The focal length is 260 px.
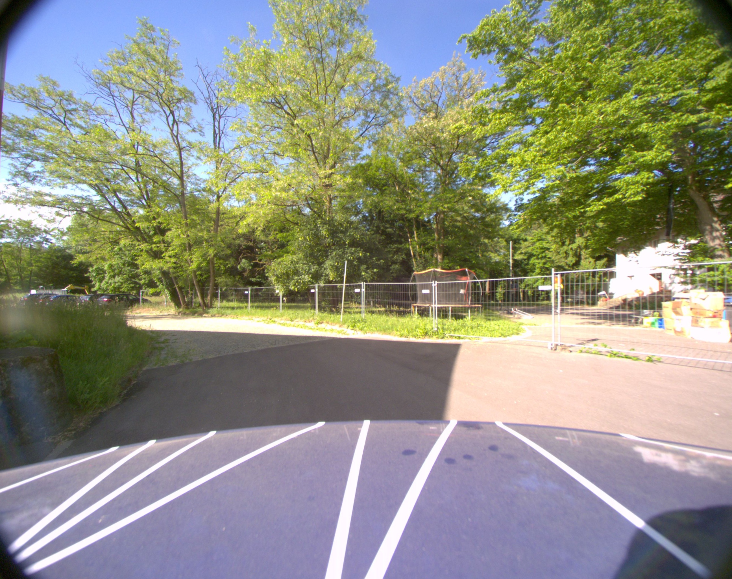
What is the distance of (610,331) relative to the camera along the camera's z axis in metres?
11.1

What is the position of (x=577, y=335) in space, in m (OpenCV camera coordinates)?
(8.26, 1.69, 10.13)

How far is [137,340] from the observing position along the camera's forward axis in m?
7.56

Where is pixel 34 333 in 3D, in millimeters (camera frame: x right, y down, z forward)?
(-6812, 837, 5265)

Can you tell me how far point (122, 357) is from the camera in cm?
563

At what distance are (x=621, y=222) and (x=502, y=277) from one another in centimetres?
6045

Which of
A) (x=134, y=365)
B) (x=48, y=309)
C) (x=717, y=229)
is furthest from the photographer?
(x=717, y=229)

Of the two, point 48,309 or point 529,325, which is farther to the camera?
point 529,325

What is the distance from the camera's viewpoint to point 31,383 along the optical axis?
2729 mm

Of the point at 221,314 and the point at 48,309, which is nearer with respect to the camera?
the point at 48,309

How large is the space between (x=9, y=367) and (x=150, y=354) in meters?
4.42

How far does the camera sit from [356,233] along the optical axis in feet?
43.3

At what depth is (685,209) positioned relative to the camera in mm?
11530

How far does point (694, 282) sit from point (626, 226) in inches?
133

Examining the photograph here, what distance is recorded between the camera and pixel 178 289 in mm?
20048

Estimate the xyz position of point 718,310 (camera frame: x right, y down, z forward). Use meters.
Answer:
(10.88, 0.56, 7.96)

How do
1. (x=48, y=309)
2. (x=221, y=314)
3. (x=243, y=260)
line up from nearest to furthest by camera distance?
(x=48, y=309) < (x=221, y=314) < (x=243, y=260)

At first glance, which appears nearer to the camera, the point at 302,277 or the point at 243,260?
the point at 302,277

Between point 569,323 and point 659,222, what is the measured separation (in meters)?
6.40

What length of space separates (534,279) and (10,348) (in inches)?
2143

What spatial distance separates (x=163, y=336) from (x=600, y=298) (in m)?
38.7

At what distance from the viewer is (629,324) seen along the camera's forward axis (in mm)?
14432

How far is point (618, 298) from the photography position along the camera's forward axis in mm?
27536
